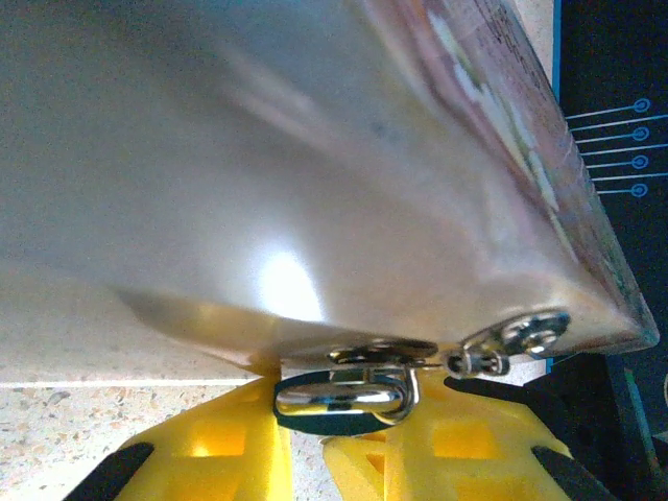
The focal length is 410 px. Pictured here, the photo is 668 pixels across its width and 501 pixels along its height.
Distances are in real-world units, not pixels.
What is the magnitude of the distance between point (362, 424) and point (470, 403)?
0.074 ft

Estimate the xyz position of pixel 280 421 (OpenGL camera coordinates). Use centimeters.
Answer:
(-0.9, -3.0, -7.0)

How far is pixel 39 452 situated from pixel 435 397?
0.13 metres

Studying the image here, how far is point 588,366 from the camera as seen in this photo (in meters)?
0.14

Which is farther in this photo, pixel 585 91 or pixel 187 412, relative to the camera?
pixel 585 91

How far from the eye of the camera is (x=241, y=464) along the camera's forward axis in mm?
58

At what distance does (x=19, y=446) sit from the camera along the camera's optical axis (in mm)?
126

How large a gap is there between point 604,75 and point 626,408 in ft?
1.93

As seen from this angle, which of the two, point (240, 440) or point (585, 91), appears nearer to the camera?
point (240, 440)

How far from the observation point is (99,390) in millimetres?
142

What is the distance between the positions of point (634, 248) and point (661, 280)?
0.05 metres

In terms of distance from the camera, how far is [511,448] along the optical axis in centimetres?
6.1

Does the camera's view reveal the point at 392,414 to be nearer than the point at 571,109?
Yes

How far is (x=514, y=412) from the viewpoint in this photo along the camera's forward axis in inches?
4.70

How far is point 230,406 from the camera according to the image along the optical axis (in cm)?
7.4

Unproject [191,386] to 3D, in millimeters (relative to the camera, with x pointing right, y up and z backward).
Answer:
(-59, -57, -168)

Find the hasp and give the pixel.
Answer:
(522,334)

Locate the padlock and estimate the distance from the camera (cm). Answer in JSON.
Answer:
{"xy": [336, 395], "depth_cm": 6.2}

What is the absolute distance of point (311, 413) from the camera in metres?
0.06
